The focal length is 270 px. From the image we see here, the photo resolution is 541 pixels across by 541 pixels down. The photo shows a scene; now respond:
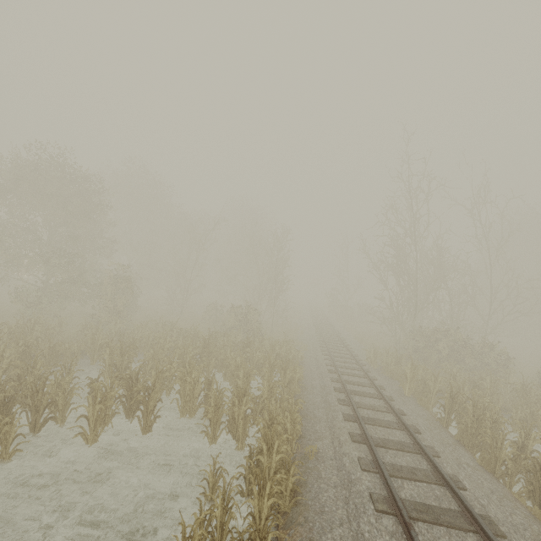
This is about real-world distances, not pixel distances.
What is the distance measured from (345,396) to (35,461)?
10.2 meters

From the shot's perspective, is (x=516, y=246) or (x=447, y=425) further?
(x=516, y=246)

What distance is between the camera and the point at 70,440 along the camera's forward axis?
784 cm

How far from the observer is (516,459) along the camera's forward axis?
7773 millimetres

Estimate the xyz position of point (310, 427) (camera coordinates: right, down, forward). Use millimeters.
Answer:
(1313, 5127, 8844)

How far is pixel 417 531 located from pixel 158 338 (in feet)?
39.9

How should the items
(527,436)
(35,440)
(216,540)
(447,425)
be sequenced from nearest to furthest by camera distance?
(216,540) → (35,440) → (527,436) → (447,425)

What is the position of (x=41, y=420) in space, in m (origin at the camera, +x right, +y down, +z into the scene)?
(-7.22, 4.74, 8.55)

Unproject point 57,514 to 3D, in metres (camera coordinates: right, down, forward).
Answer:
(-4.46, 5.11, 5.67)

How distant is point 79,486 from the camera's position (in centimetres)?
640

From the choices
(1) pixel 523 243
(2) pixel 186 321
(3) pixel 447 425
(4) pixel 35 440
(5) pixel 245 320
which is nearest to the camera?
(4) pixel 35 440

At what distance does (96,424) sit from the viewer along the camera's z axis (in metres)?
7.55

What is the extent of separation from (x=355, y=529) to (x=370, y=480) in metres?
1.47

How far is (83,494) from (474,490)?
30.5 ft

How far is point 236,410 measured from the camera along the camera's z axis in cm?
848

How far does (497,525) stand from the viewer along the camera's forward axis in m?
5.54

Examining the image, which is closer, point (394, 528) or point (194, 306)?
point (394, 528)

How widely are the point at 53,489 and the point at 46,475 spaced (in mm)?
563

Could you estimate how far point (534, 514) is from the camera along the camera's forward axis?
6438 millimetres

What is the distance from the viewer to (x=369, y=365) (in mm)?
16609

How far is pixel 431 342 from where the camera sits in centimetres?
1912

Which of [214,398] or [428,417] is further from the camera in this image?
[428,417]
